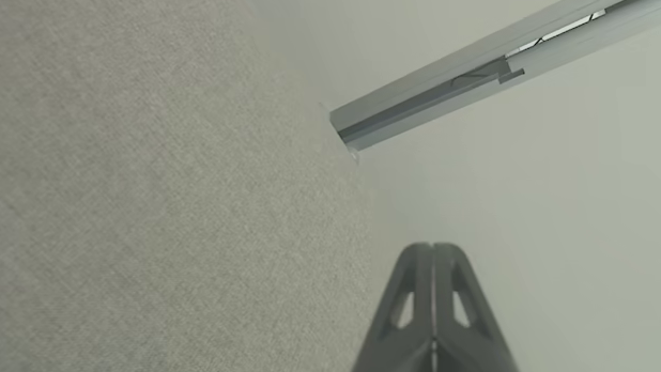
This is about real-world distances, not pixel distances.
(1) What's the as-the-crow-flies distance from the point at (398, 113) to the point at (508, 198)?
Solution: 7.7 in.
(2) When you look at this picture and think about how far things are from the camera, which would you say is nearer, the point at (74, 312) or the point at (525, 3)?
Solution: The point at (74, 312).
(3) What distance is the point at (508, 198) from the camera at?
Solution: 28.0 in.
(4) How far off is the point at (630, 18) from whoever took this picture?
Solution: 20.8 in.
(5) How much distance lies between the point at (630, 18) and the point at (148, 263), point to point?
Solution: 21.5 in.
(6) Please give distance of the point at (74, 312) from the point at (525, 3).
Solution: 21.4 in.
(7) Which of these two is further from the camera: the point at (590, 241), the point at (148, 263)?
Solution: The point at (590, 241).
(8) Range to the point at (398, 113)?
Solution: 27.0 in.
